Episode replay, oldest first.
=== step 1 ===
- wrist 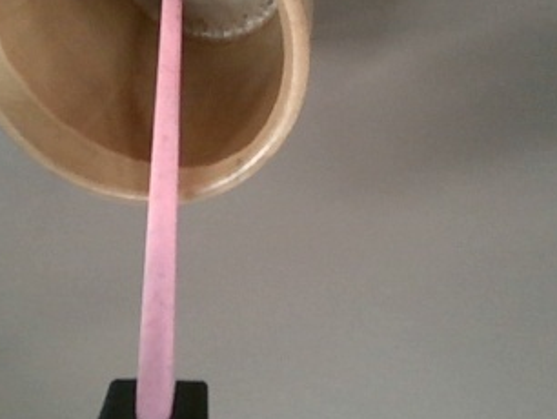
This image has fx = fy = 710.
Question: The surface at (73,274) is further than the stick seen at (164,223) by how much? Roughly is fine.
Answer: Around 19 centimetres

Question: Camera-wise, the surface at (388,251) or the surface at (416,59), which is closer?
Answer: The surface at (416,59)

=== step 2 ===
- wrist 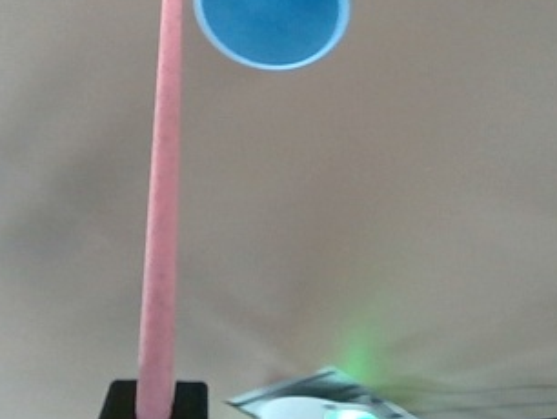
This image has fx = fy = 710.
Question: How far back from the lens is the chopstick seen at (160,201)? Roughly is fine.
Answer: Around 17 centimetres

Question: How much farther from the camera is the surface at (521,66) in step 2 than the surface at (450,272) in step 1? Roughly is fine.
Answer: 15 centimetres

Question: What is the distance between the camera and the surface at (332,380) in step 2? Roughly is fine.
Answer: Around 85 centimetres

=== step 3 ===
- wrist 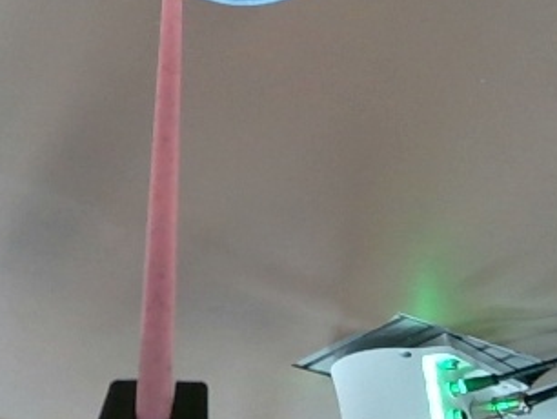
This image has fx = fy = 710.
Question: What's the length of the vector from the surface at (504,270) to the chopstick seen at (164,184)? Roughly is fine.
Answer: Around 54 centimetres

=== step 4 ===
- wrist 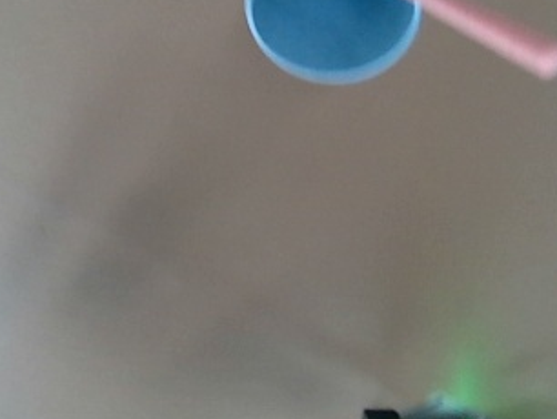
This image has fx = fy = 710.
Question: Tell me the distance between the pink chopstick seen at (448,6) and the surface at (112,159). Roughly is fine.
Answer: Around 35 centimetres

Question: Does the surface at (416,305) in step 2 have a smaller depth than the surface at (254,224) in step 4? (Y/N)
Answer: N

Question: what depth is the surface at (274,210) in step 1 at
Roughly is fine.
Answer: Around 32 centimetres

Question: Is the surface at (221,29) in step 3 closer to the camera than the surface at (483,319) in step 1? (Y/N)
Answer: N

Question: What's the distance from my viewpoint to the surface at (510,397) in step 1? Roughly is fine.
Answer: Around 36 centimetres

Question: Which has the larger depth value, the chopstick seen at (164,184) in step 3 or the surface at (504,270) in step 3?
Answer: The surface at (504,270) in step 3

